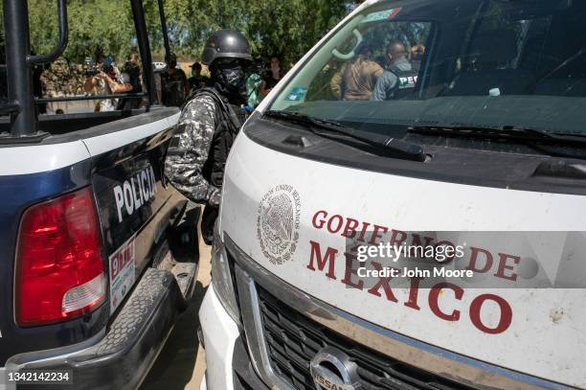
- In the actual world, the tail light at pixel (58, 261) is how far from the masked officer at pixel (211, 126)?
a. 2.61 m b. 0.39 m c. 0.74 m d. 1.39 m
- d
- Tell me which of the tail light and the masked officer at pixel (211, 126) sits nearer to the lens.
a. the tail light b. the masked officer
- a
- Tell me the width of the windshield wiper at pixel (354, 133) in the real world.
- 0.03 m
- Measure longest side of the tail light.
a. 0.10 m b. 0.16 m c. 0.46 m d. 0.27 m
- c
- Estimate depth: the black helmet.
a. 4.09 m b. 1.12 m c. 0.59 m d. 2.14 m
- a
